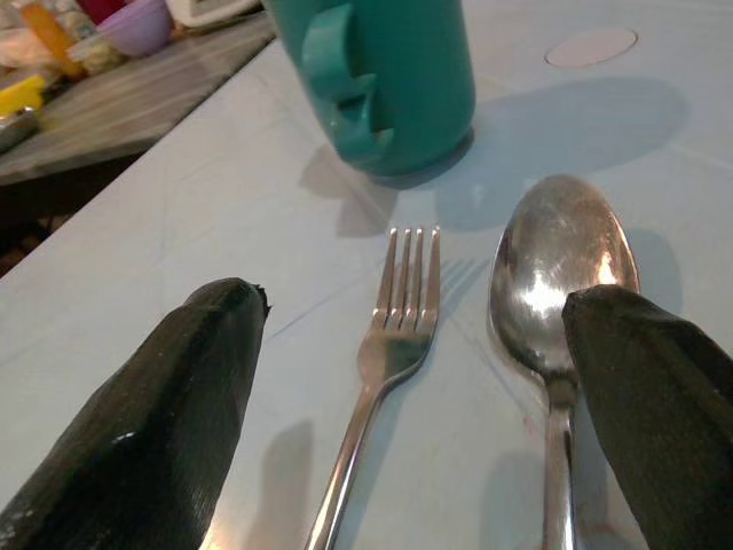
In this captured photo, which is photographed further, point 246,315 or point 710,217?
point 710,217

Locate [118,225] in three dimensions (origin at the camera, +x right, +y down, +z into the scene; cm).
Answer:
(-17.1, -2.9, 31.6)

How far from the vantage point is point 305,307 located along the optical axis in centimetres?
17.9

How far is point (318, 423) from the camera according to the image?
13.8 centimetres

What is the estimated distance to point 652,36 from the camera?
0.242 metres

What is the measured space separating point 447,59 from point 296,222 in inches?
4.01

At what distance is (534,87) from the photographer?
0.246 meters

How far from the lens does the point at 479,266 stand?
0.532 feet

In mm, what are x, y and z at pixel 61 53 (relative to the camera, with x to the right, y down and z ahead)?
(-639, -447, 962)

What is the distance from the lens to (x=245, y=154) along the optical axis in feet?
1.074

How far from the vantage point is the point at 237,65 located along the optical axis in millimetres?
559

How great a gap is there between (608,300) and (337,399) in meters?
0.085

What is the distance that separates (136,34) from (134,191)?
0.666 m

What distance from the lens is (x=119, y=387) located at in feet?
0.203

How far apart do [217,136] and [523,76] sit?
0.247m

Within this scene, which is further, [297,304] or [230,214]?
[230,214]

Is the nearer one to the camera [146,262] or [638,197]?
[638,197]

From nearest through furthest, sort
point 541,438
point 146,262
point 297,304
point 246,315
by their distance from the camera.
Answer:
point 246,315
point 541,438
point 297,304
point 146,262

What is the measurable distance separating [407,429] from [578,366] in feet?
0.166

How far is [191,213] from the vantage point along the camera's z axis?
28.4 cm

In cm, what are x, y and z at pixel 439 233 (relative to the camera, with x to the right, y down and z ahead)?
(2.8, -1.3, 17.9)

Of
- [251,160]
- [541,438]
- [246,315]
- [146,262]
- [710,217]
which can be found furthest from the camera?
[251,160]

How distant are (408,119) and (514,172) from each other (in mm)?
51
